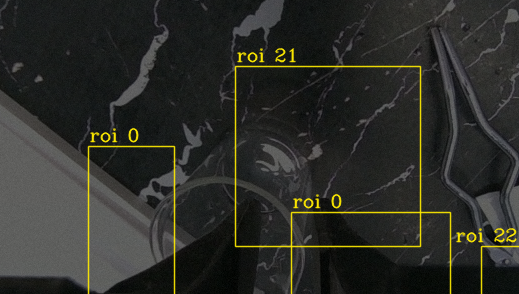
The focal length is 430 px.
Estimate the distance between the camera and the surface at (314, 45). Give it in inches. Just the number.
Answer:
7.7
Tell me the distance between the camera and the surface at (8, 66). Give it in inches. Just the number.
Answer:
9.1
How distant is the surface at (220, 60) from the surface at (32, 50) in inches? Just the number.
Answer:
3.7
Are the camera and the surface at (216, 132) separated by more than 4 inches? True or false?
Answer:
True
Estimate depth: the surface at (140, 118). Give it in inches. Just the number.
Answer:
8.9
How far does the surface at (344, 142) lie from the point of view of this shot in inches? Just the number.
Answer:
8.2
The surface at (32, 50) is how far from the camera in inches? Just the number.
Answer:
8.8
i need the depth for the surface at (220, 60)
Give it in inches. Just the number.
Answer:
8.2
